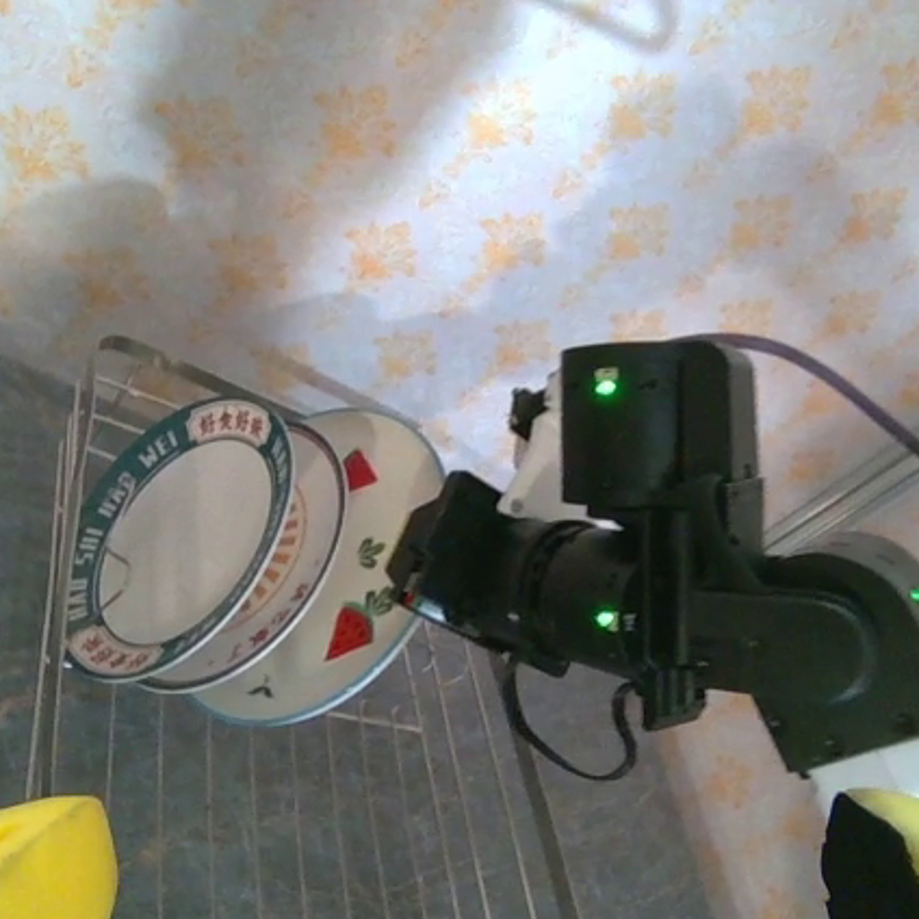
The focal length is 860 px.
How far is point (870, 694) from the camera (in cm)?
26.3
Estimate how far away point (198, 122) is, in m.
0.52
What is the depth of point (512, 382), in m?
0.72
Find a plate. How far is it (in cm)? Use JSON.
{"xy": [352, 629], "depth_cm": 45.3}
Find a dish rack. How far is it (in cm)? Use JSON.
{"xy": [347, 872], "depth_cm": 55.1}
